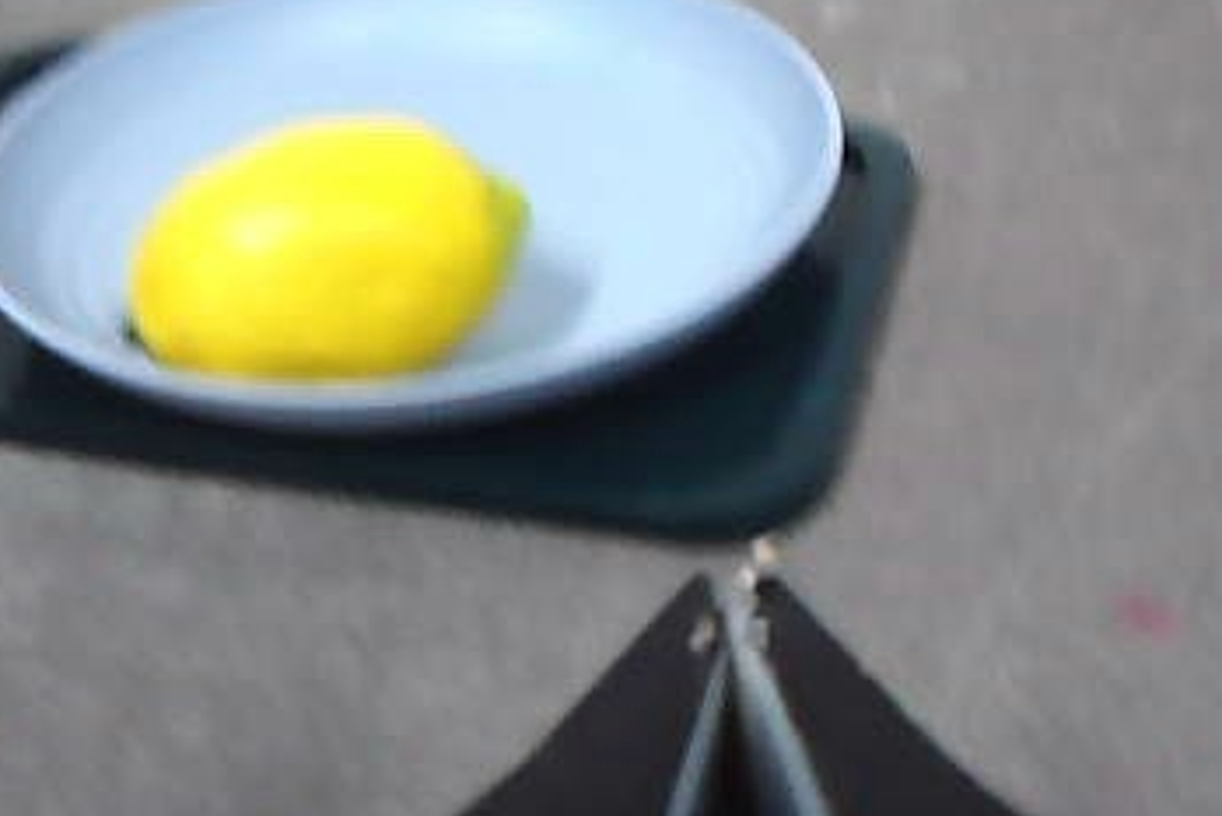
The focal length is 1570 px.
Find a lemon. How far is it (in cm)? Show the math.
Position in the image: (316, 246)
Endpoints: (131, 252), (516, 252)
Apparent span = 516 − 131 = 385 px
Physical span ≈ 7.4 cm
Distance from the camera = focal length × physical span ÷ apparent span = 1570 × 7.4 ÷ 385 = 30.2 cm
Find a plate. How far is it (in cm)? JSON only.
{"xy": [635, 127], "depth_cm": 40.7}
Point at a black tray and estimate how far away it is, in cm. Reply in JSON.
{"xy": [709, 422], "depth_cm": 32.5}
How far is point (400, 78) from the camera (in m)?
0.428
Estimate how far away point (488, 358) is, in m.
0.339
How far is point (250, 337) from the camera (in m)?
0.296
